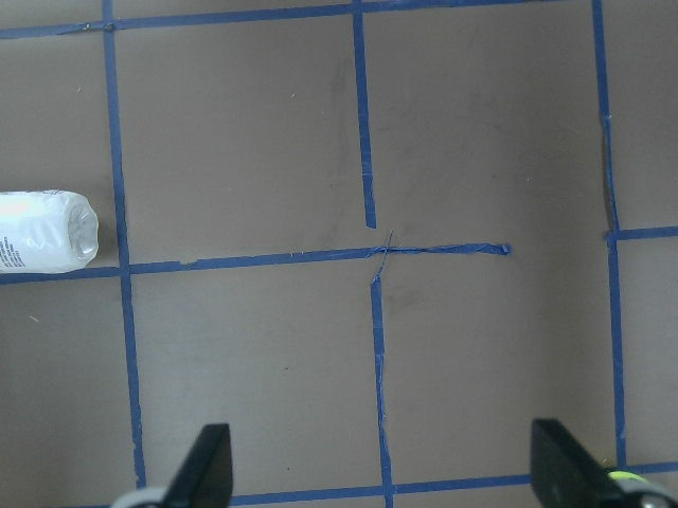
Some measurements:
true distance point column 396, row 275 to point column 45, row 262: 13 inches.
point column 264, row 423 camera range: 20 inches.
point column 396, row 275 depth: 19 inches.
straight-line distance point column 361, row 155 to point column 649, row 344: 14 inches.
